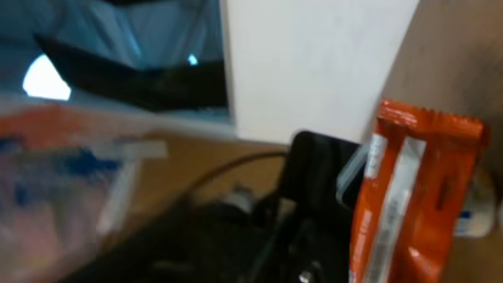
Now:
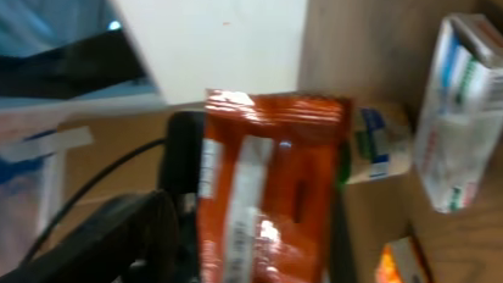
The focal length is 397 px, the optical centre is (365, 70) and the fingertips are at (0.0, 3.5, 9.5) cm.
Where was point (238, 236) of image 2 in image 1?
[391, 211]
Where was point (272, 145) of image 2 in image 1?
[426, 147]
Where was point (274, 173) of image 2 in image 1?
[426, 167]
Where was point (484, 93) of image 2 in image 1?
out of view
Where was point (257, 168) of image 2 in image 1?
[413, 161]
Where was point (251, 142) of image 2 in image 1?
[410, 141]
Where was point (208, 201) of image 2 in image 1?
[371, 181]
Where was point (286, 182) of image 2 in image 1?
[435, 175]
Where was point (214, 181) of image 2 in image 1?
[378, 165]
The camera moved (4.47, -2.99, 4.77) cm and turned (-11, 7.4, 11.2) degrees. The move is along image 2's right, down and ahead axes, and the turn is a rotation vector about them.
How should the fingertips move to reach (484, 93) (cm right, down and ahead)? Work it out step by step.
Same point in image 1: out of view, so can't triangulate
Depth by eye ≈ 20.0 cm
Right of the camera = (x - centre x) · depth / focal length = (484 - 365) · 20.0 / 397 = 6.0 cm
Down from the camera = (y - centre y) · depth / focal length = (93 - 70) · 20.0 / 397 = 1.2 cm
From the fingertips = (right, down, depth) - fingertips = (6.0, 1.2, 20.0) - (0.0, 3.5, 9.5) = (6.0, -2.3, 10.5) cm
Is that point where the fingertips would close? no
